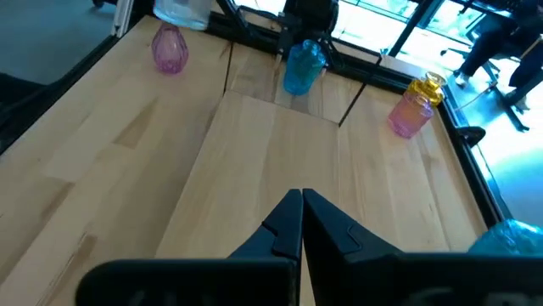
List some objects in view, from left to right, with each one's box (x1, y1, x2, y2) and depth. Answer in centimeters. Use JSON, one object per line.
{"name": "pink glass vase", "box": [152, 22, 188, 74], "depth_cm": 46.0}
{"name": "pink glass vase", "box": [388, 92, 434, 139], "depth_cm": 55.1}
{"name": "yellow glass vase", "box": [406, 71, 446, 107], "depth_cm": 56.9}
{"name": "blue glass object", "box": [468, 219, 543, 256], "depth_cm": 36.1}

